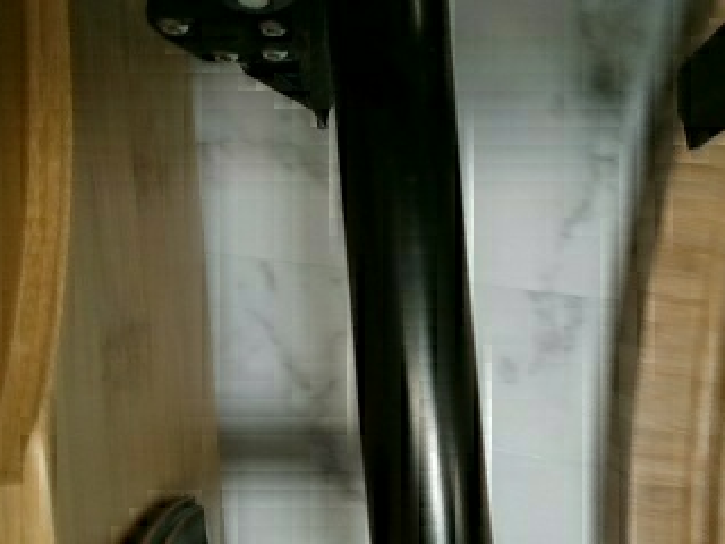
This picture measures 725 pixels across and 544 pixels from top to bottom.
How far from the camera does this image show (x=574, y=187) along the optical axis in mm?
203

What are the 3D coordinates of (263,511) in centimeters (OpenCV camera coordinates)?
(-2.9, 7.0, 20.6)

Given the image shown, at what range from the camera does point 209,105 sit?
20.4 centimetres

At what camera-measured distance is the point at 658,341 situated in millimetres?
188

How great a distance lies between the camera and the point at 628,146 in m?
0.202

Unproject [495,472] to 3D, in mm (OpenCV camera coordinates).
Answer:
(39, 59, 205)

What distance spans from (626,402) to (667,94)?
3.50 inches

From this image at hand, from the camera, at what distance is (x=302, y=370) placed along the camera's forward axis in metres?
0.205

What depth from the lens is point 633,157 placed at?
0.202 metres

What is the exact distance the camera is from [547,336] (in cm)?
20.4

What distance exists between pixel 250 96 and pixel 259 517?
0.123 metres

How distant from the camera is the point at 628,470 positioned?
189mm

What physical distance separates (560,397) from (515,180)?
0.065 metres

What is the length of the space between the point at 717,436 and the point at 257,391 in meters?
0.128

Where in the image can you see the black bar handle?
[406, 295]
